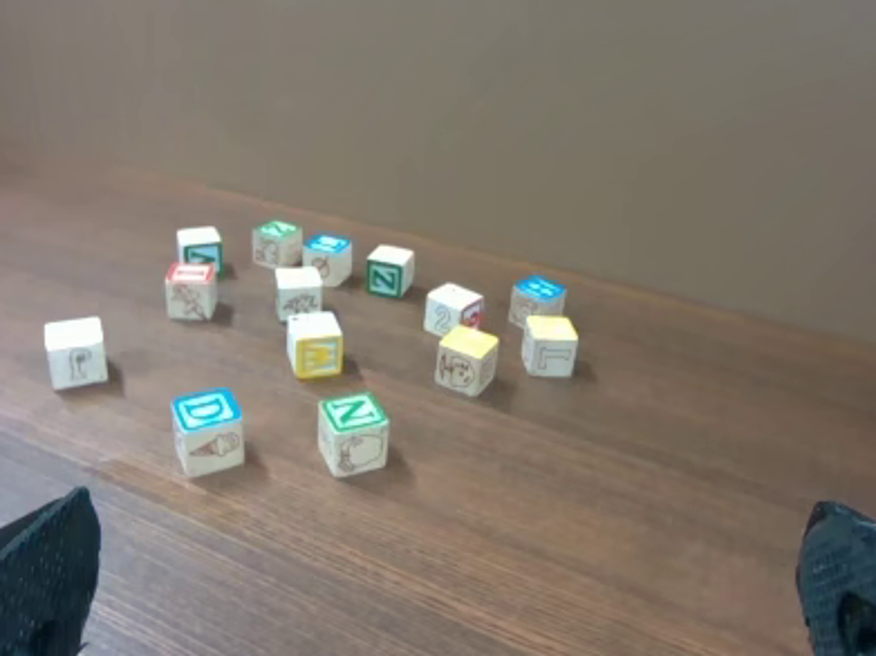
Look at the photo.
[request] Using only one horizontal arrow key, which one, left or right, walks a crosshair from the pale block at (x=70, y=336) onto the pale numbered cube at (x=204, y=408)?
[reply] right
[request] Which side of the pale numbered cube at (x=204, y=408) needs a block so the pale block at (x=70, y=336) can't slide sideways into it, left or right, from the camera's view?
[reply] left
